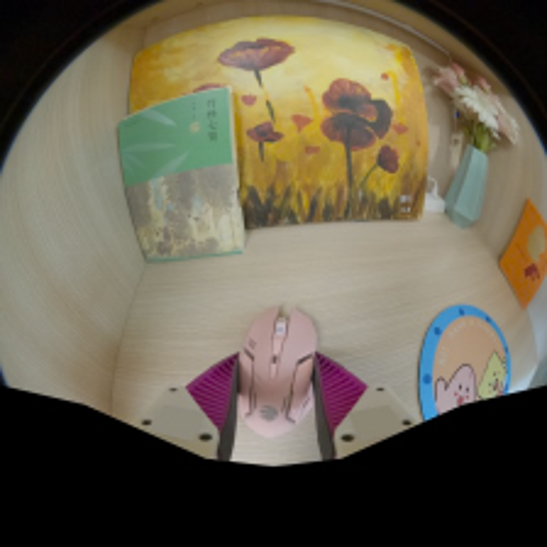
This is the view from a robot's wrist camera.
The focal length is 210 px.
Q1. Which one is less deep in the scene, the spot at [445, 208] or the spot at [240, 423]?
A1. spot at [240, 423]

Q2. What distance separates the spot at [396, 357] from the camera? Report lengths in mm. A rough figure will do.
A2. 184

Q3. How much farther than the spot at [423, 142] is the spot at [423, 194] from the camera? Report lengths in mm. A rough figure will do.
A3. 59

